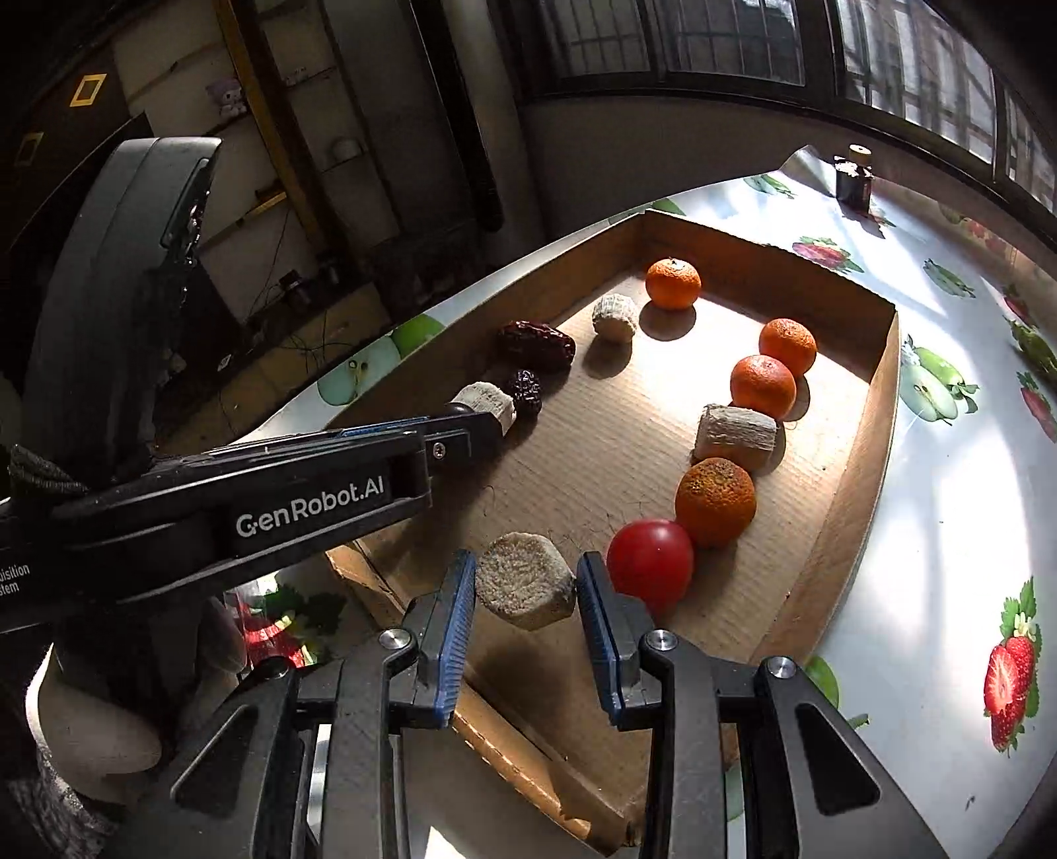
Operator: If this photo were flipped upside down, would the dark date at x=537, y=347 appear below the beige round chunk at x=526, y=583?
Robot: yes
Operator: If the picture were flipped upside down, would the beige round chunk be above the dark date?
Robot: yes
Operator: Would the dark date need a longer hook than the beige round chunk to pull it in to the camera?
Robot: yes
